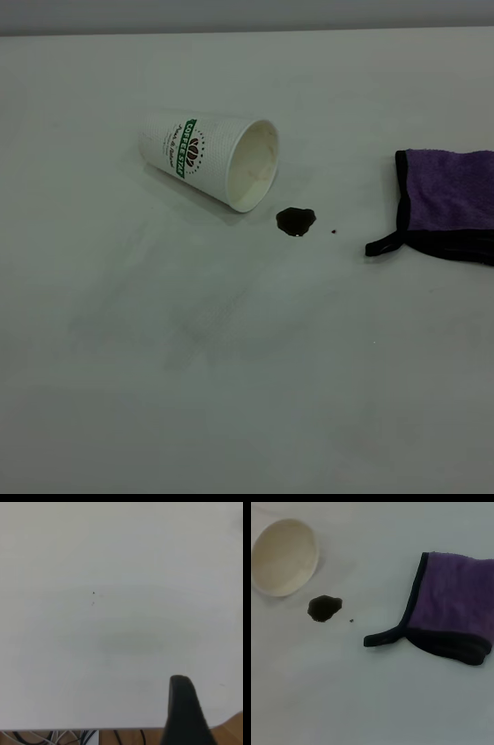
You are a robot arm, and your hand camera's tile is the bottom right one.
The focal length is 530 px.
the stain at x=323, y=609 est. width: 38 mm
